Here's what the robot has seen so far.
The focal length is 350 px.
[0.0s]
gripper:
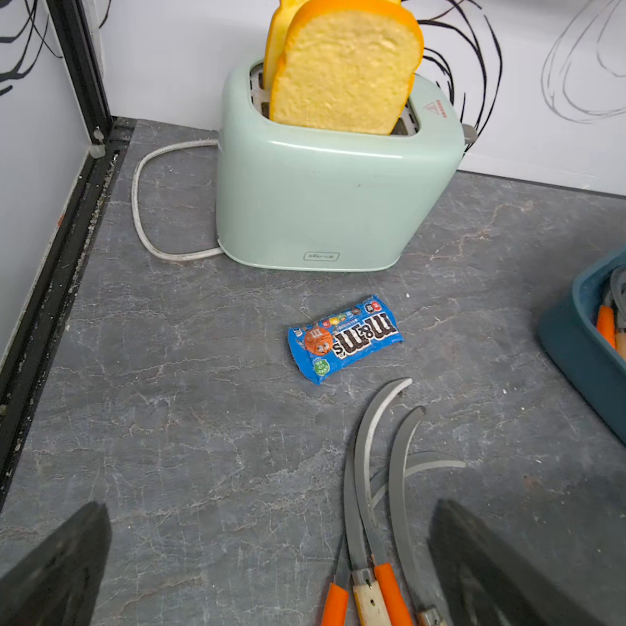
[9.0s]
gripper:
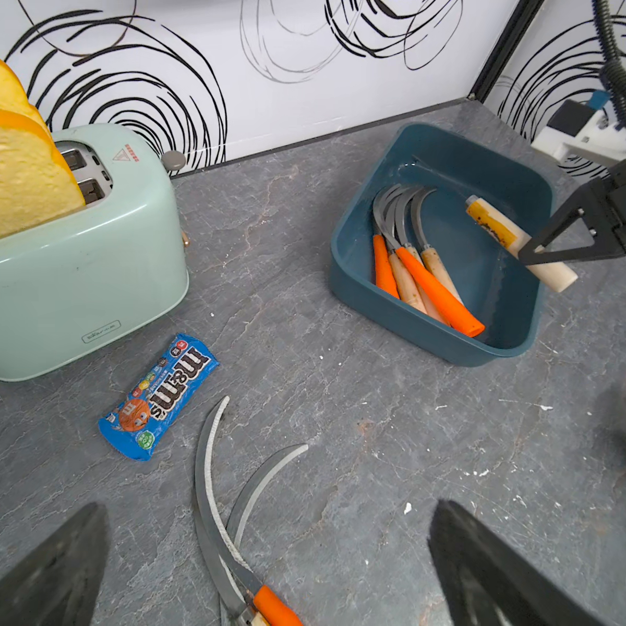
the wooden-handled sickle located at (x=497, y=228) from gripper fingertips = 0.418 metres
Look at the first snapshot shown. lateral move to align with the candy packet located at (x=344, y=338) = 0.081 metres to the right
